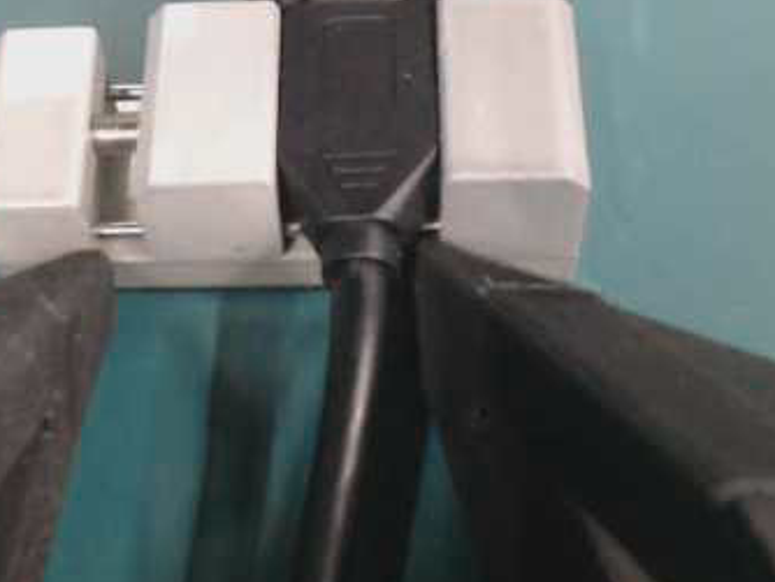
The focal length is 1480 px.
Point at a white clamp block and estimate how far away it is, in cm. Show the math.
Location: (516, 168)
Edge pixels: (442, 139), (583, 136)
Apparent span = √((583 − 442)² + (139 − 136)²) = 141 px
True span ≈ 1.5 cm
Depth = focal length × true span / apparent span = 1480 × 1.5 / 141 = 15.7 cm
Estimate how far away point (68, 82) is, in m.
0.159
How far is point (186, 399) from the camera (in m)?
0.159
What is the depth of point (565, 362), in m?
0.108
